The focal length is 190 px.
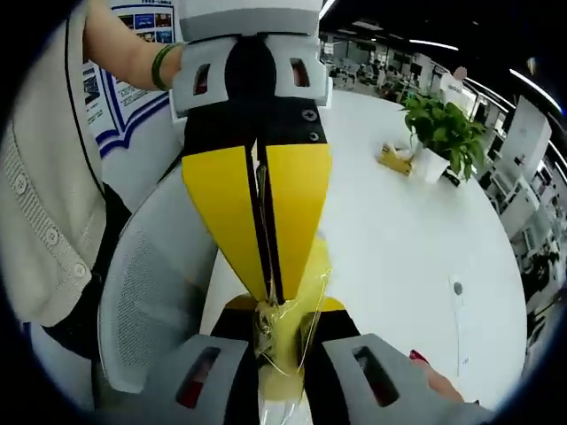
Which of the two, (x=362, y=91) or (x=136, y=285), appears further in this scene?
(x=362, y=91)

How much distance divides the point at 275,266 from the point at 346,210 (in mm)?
426

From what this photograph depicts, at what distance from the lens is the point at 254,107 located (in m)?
0.069

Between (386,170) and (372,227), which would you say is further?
(386,170)

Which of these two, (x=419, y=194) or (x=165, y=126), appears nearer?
(x=419, y=194)

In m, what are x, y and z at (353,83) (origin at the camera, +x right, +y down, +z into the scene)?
(2.014, -3.720, 4.348)

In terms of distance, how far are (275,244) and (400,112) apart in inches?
66.08

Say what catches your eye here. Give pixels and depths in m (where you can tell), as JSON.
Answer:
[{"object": "yellow silicone block", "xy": [282, 354]}, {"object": "white table", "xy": [416, 230], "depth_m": 0.420}]

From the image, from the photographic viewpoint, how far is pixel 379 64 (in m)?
3.774

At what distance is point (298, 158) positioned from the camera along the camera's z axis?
0.219ft

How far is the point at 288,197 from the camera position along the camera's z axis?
2.62 inches

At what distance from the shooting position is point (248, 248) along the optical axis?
0.215ft

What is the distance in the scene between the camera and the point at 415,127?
51.7 cm

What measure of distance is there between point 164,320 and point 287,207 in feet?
1.192

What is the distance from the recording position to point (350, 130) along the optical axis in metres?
0.786

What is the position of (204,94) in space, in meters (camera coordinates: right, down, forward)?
(-0.035, -0.050, 0.065)

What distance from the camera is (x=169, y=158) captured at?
1751 mm

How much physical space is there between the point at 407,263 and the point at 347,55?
6.089m
